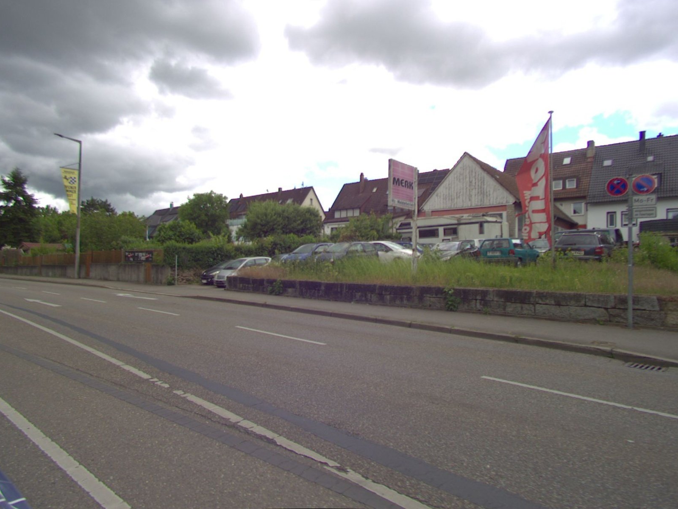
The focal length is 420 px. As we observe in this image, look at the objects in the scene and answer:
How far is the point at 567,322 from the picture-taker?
32.8ft

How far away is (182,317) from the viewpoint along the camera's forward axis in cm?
1116

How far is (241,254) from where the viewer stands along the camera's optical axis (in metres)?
29.6

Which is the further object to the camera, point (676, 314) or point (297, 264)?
point (297, 264)

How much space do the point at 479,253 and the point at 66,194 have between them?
3257 centimetres

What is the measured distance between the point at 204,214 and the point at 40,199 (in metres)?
21.9

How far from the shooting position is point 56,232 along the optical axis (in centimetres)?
5934

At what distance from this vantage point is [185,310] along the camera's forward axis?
43.1 ft

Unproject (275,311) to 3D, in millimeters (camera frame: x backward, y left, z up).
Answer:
(-13052, 1983, -1715)

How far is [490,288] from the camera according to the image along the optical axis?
1148 cm

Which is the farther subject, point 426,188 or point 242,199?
point 242,199

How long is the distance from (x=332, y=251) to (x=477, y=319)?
814 cm

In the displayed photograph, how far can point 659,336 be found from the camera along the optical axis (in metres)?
8.30

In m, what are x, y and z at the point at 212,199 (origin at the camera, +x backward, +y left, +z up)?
(-65.43, 19.93, 8.46)

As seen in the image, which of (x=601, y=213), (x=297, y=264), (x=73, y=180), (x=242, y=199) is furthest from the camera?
(x=242, y=199)

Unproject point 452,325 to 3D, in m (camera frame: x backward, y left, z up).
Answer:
(-9.32, -2.45, -1.50)

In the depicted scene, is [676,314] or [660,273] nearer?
[676,314]

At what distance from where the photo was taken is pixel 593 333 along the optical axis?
8610mm

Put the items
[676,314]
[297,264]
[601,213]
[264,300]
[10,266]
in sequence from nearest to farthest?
[676,314]
[264,300]
[297,264]
[601,213]
[10,266]

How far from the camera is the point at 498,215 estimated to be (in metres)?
27.9

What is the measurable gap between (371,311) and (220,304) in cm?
613

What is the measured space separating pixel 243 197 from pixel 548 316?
71840mm

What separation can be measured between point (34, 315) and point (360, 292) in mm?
9837
